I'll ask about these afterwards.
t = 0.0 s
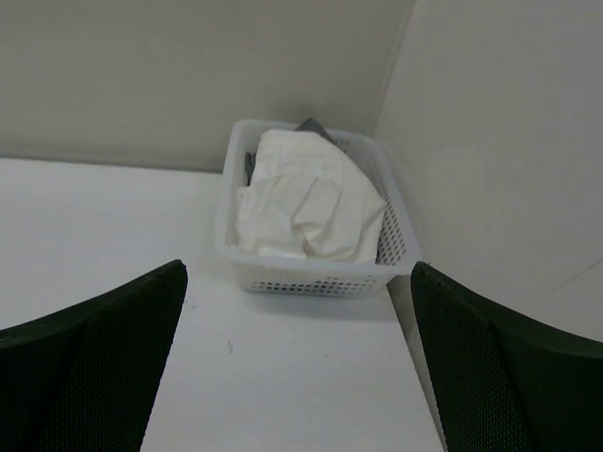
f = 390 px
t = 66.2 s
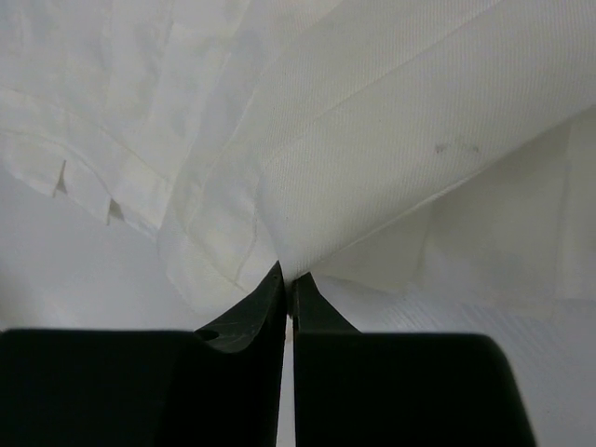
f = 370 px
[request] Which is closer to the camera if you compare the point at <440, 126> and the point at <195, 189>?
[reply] point at <440, 126>
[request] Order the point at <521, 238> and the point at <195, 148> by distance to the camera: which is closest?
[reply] point at <521, 238>
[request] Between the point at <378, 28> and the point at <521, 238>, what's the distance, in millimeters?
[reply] 124
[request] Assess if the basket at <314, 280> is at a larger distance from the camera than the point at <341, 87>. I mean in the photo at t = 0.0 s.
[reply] no
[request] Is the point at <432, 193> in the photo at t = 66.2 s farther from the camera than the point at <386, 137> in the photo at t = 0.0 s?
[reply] no
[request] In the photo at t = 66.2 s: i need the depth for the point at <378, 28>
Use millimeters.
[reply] 159
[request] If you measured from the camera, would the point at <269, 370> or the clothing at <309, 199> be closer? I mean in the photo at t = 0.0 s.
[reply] point at <269, 370>
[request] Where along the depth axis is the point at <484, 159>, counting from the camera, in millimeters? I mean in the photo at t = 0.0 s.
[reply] 417
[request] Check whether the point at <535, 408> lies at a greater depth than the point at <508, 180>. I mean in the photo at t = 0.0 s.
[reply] no
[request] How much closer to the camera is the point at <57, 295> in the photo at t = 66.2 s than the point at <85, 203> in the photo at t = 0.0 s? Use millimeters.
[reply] 286
